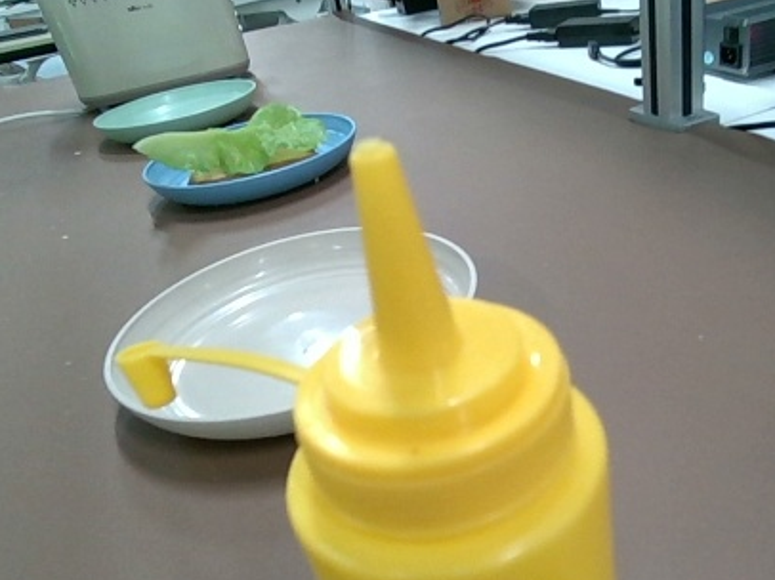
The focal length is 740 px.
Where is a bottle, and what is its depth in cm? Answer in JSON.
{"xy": [449, 485], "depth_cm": 9.0}
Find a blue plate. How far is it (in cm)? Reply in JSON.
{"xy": [172, 184], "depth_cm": 63.6}
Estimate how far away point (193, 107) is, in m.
0.945
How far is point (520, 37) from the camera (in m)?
1.049
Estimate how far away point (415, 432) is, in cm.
9.1
